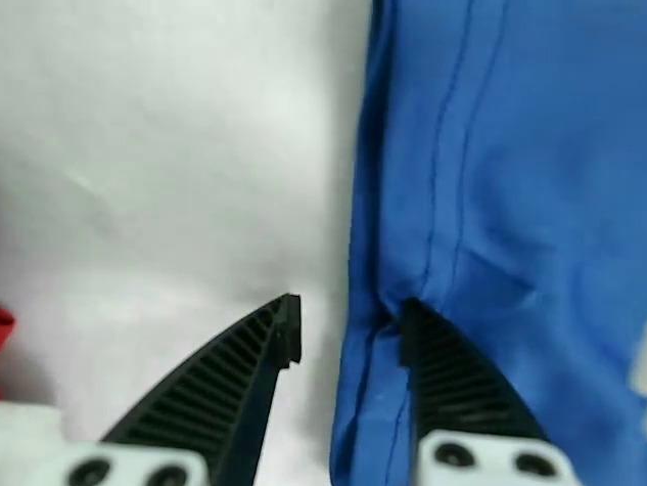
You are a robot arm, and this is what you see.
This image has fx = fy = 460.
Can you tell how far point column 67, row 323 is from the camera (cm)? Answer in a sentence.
I'd estimate 12.8 centimeters.
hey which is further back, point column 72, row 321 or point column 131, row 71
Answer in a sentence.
Point column 72, row 321 sits farther back.
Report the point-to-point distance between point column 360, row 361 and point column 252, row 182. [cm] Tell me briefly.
About 6.0 centimeters, straight-line.
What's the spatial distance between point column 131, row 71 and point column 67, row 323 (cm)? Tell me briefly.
About 7.1 centimeters.
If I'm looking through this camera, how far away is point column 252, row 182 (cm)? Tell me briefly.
Looks like 11.5 centimeters.
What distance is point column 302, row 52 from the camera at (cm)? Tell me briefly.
10.4 centimeters or so.
